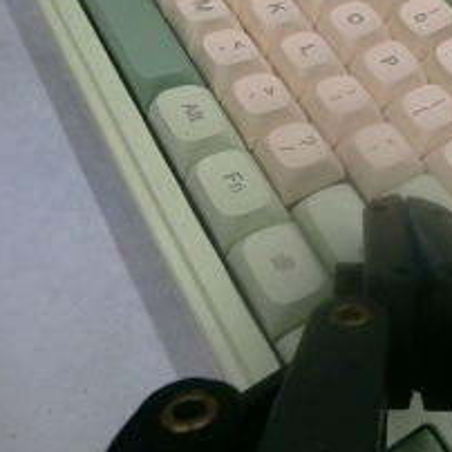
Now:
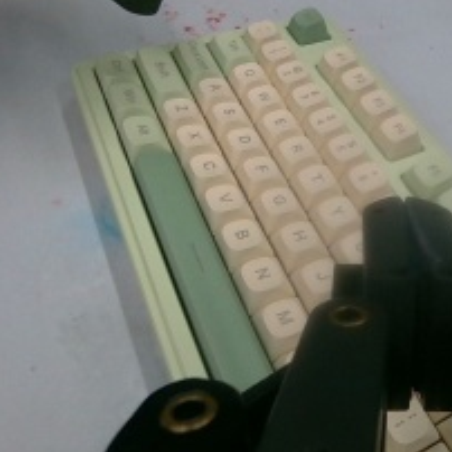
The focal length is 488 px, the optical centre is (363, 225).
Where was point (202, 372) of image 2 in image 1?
[107, 61]
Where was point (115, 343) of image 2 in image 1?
[15, 68]
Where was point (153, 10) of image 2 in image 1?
out of view
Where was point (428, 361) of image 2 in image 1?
on the gripper
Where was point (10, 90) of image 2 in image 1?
out of view
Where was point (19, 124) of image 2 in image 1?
out of view
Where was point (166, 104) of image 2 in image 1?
out of view
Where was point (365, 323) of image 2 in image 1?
on the gripper
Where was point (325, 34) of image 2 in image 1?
out of view
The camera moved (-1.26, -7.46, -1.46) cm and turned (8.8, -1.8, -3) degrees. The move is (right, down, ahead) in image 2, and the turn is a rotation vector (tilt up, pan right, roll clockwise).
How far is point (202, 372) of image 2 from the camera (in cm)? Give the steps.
Same point in image 1: (107, 61)
Lens distortion: small
With the camera's turn undone = (107, 61) rotated by (-8.8, 1.8, 3) degrees = (142, 131)
Shift in y = 131 - 372 = -241 px
Pixels from centre = 131 - 225 = -94 px
Depth = (focal length * move down - pixels from centre * move ahead) / shift = (488 * (-7.46) - (-94) * (-1.46)) / (-241) = (-3640.48 - 137.24) / (-241) = -3777.72 / (-241) = 15.7 cm
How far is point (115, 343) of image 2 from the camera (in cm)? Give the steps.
Same point in image 1: (15, 68)
Lens distortion: too large to triangulate
Estimated depth ~ 17.8 cm
